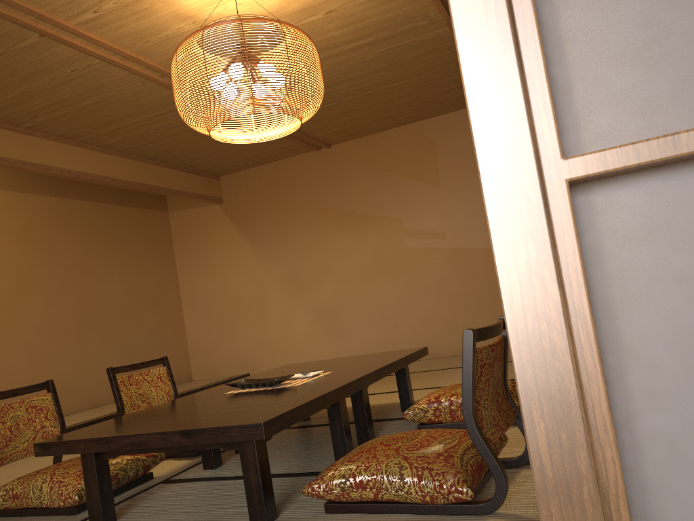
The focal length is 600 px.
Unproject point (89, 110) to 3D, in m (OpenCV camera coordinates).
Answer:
(-2.00, -1.26, 4.66)

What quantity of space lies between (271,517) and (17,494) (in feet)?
4.26

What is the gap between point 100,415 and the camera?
5231 mm

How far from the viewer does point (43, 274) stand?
5744 millimetres

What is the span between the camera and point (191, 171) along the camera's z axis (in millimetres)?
6817

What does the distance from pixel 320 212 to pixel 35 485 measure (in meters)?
4.67

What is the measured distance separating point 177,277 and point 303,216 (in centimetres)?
191

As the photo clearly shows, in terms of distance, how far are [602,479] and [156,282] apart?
734cm

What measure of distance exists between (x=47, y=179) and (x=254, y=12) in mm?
3454

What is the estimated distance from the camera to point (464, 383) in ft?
5.83

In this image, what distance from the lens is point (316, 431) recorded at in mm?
3428

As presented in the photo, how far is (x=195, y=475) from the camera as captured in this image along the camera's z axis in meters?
2.86

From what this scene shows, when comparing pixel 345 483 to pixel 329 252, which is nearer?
pixel 345 483

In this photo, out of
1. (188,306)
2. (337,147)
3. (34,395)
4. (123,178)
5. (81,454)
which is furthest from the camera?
(188,306)

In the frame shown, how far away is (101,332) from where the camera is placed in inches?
247

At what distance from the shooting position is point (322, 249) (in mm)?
6814

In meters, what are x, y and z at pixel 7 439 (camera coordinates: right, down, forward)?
(-1.62, 0.80, 2.86)

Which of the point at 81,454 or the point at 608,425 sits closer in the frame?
the point at 608,425

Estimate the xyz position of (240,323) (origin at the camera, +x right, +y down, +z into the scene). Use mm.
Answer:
(-1285, 610, 7236)

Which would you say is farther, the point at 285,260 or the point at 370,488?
the point at 285,260

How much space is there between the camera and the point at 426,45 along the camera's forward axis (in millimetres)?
4471

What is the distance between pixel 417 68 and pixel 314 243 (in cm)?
256

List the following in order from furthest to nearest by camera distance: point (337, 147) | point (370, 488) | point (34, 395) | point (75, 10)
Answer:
point (337, 147), point (34, 395), point (75, 10), point (370, 488)
